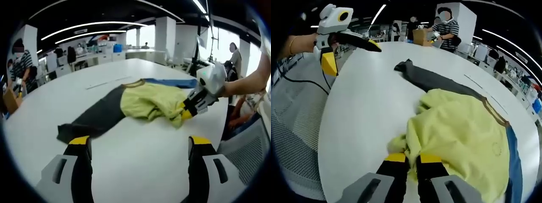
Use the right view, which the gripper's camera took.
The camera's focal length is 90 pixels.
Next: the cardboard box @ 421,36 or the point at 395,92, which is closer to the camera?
the point at 395,92
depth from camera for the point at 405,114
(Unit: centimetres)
17.1 centimetres
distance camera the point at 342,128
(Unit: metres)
0.135 metres
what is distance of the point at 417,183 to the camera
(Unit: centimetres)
8.2 centimetres
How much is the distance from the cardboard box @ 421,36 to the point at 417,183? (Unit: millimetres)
1398 millimetres
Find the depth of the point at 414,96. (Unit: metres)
0.214 metres
